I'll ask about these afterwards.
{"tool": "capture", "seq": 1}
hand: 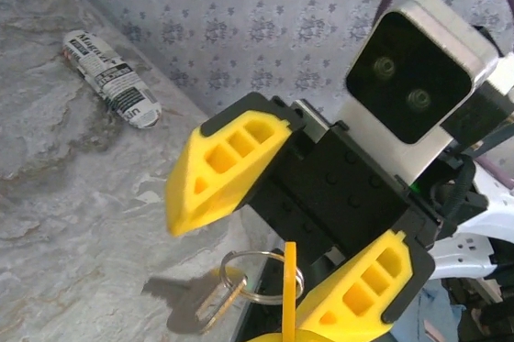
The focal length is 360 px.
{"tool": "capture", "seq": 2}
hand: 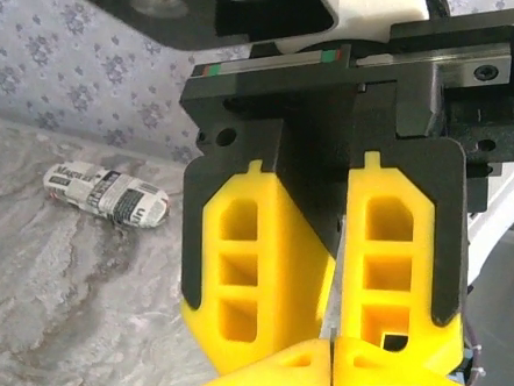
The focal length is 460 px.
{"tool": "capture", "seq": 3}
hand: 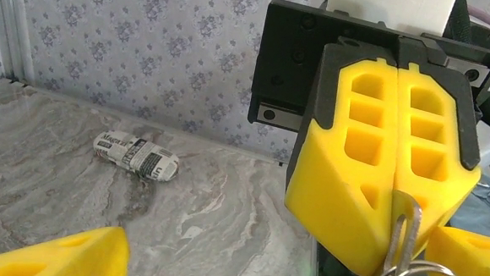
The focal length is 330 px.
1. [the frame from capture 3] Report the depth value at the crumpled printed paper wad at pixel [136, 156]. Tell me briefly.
That's 592 millimetres.
